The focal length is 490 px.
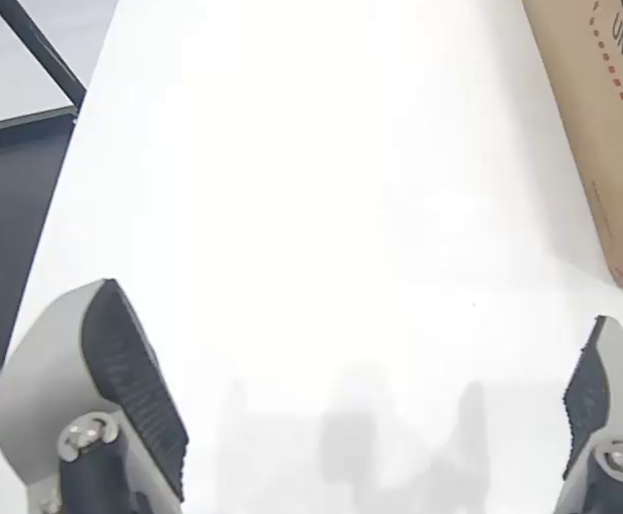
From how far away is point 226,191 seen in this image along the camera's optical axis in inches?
11.79

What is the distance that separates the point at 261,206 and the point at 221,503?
6.33 inches

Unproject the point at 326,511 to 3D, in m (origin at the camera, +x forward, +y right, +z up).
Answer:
(0.193, 0.006, -0.107)

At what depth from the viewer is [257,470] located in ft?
0.68

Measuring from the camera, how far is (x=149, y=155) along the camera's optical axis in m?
0.33

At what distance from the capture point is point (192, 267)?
274 mm

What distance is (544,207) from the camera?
0.25 metres

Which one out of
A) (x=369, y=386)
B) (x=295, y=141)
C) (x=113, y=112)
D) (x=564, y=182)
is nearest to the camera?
(x=369, y=386)

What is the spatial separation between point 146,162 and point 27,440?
0.902 feet

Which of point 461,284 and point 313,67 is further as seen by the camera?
point 313,67

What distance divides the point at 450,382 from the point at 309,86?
0.22 metres

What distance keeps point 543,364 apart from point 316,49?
26.3 centimetres

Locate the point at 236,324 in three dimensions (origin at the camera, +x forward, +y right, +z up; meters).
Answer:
(0.248, -0.038, -0.034)

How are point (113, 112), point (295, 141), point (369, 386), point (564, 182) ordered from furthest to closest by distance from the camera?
1. point (113, 112)
2. point (295, 141)
3. point (564, 182)
4. point (369, 386)

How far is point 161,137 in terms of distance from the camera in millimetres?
340

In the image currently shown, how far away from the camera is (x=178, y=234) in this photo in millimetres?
291

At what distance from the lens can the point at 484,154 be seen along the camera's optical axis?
0.28 m

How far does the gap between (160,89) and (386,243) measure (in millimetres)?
217

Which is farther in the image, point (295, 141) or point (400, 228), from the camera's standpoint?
point (295, 141)

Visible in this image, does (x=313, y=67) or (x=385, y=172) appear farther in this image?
(x=313, y=67)

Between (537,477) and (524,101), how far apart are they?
218 mm

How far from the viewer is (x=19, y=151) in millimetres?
695

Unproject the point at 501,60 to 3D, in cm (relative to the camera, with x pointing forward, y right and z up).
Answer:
(31.1, 12.3, 12.8)
